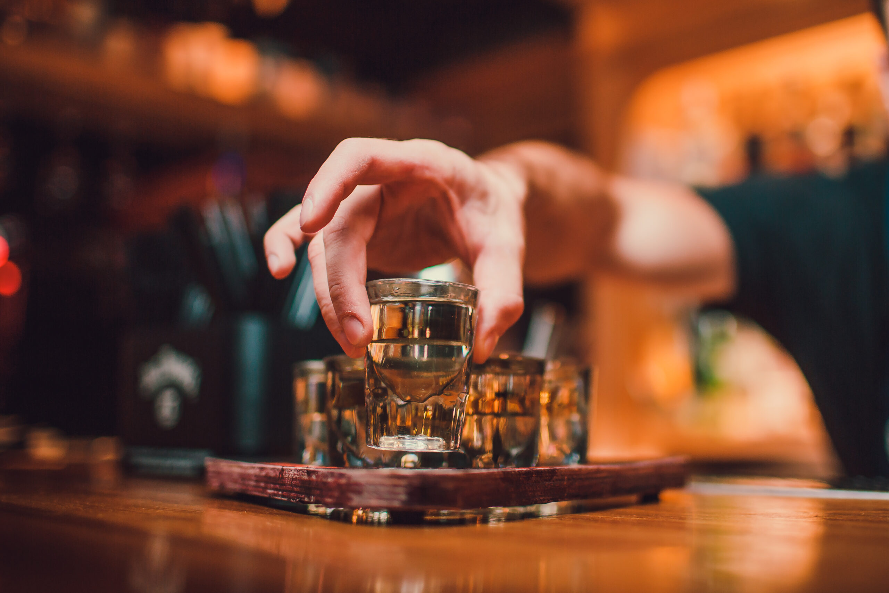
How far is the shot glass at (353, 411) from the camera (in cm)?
47.5
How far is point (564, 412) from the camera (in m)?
0.55
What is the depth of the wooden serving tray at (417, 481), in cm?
41.1
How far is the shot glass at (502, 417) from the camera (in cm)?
47.2
